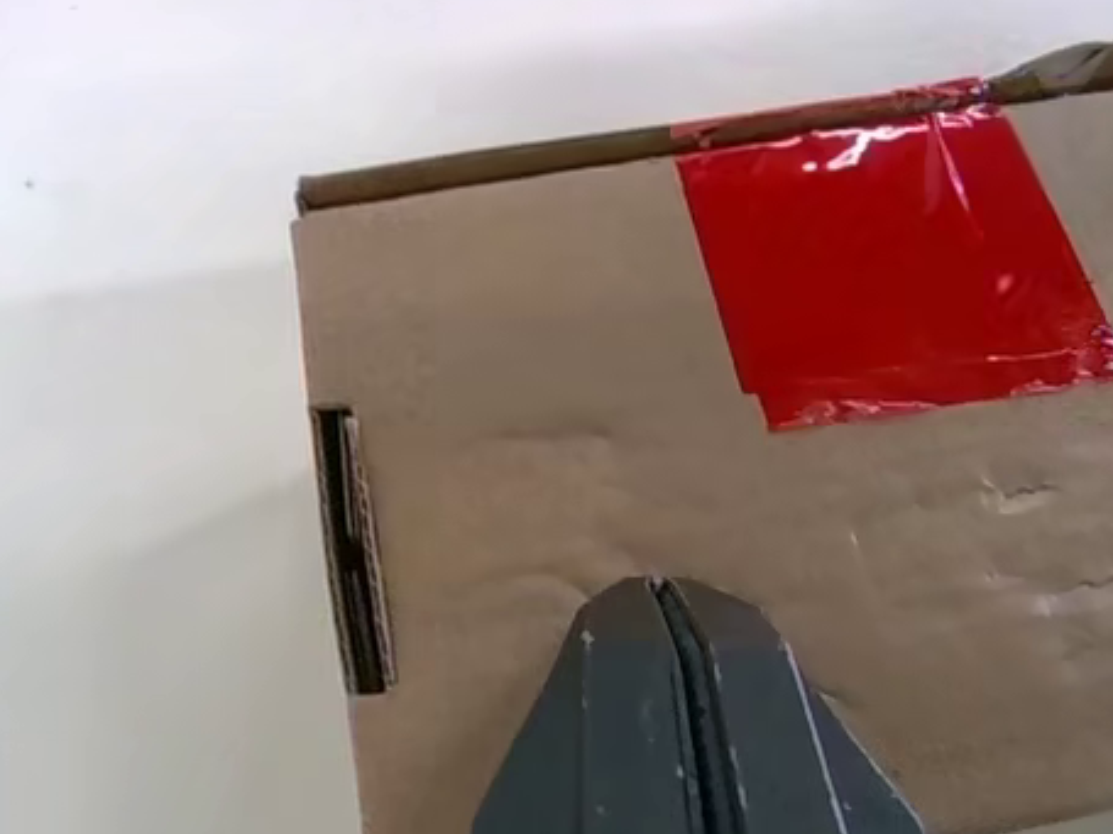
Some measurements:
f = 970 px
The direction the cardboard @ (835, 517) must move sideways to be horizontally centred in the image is left.
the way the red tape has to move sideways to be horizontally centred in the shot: left.
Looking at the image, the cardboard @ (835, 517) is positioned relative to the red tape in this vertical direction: down.
